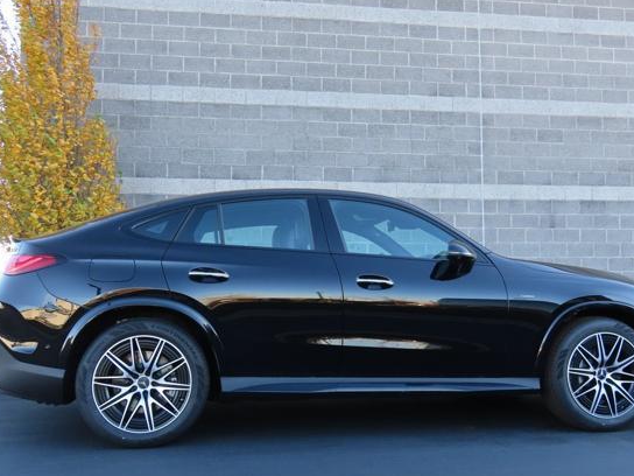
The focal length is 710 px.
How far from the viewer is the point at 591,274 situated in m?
4.93

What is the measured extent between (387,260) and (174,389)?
1.55 metres

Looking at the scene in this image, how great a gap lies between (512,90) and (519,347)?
6528 millimetres

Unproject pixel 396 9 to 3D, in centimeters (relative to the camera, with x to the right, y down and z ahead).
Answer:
(113, -321, 1010)

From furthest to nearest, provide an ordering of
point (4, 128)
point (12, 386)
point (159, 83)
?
point (159, 83) → point (4, 128) → point (12, 386)

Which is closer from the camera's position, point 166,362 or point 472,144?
point 166,362

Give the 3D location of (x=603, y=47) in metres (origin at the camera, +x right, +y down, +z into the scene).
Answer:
(4.29, -2.86, 10.67)

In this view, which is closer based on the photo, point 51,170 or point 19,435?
point 19,435

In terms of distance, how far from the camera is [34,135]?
302 inches

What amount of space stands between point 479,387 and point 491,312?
0.49m

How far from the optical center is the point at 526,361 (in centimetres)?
466

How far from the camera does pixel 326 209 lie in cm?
476

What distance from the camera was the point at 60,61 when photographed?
813 cm

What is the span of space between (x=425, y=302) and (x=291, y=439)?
1.23 meters

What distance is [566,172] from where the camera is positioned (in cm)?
1035

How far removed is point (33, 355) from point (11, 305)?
13.0 inches

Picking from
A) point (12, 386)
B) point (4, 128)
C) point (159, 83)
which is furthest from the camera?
point (159, 83)

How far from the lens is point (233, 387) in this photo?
14.3 feet

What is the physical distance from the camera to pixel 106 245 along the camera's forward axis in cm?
442

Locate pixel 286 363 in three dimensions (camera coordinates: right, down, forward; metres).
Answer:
(-0.19, 0.77, 4.40)

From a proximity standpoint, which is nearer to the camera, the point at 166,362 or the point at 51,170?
the point at 166,362

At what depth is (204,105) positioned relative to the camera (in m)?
9.55

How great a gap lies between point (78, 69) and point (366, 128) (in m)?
3.81
